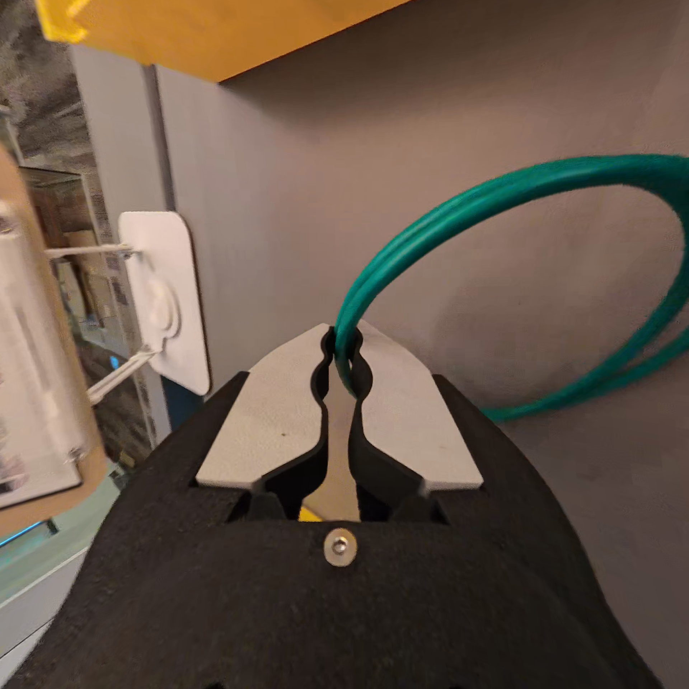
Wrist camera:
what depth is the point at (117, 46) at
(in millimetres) Around 175 millimetres.
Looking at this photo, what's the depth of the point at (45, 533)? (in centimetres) Its depth is about 293.4 centimetres.
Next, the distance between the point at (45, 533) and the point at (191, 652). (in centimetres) Straight line: 458.3 centimetres.
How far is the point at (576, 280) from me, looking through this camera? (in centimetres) Maybe 14.7 centimetres.
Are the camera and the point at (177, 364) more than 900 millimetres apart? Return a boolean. False
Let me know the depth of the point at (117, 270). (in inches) About 83.6 inches from the camera.
